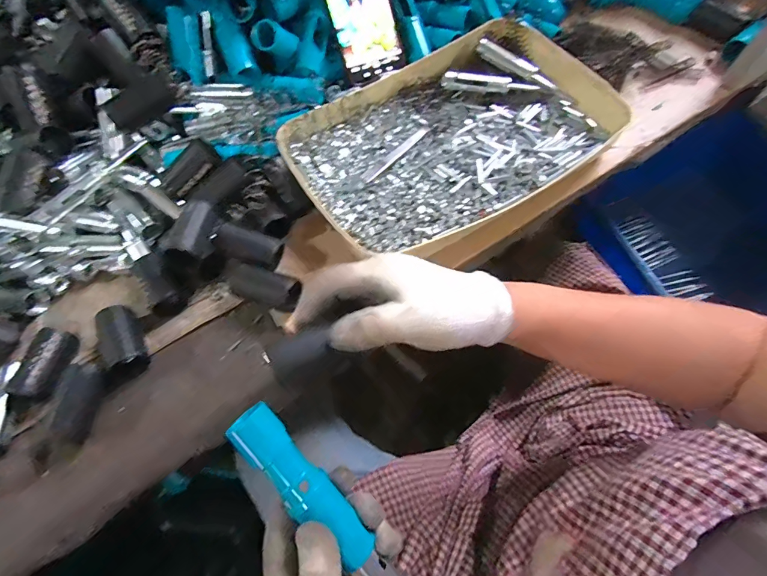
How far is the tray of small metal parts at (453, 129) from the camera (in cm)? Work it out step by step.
Edge pixels: (307, 246), (615, 93)
True span ≈ 38.1 cm
Span in pixels = √((615 - 307)² + (246 - 93)²) = 344 px
Focal length ≈ 390 px
Depth = focal length × true span / span in pixels = 390 × 38.1 / 344 = 43.2 cm
